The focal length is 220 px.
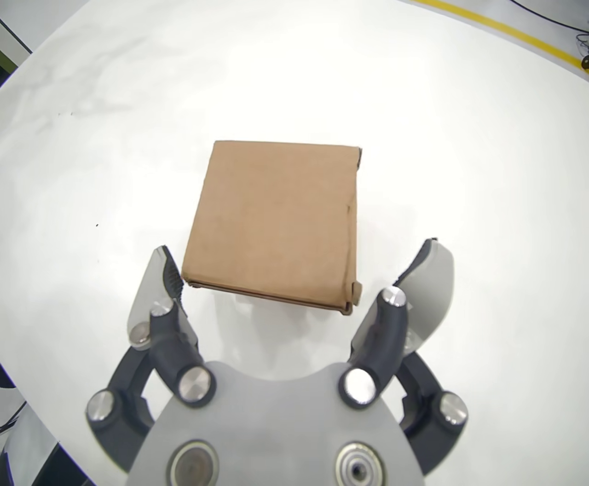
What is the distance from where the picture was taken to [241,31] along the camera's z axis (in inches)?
10.53

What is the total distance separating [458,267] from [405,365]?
138 millimetres

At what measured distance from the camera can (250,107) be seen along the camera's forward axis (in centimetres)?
23.4

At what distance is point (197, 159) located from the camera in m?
0.221

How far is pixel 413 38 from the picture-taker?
248 millimetres

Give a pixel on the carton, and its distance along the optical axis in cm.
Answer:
(276,224), 10.8 cm

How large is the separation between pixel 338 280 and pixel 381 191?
130 millimetres

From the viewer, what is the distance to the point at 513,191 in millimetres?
188

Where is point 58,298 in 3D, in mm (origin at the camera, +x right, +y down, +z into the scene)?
(-227, 65, 196)

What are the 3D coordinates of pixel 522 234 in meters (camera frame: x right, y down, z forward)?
(0.204, 0.002, 0.177)

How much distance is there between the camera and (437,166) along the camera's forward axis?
7.90 inches

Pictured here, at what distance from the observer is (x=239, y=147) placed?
0.121 meters

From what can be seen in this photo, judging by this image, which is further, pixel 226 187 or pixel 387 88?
pixel 387 88

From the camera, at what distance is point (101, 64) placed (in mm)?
269

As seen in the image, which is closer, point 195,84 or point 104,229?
point 104,229

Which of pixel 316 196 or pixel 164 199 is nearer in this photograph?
pixel 316 196

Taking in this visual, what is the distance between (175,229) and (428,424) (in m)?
0.216

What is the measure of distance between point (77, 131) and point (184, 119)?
0.140 meters
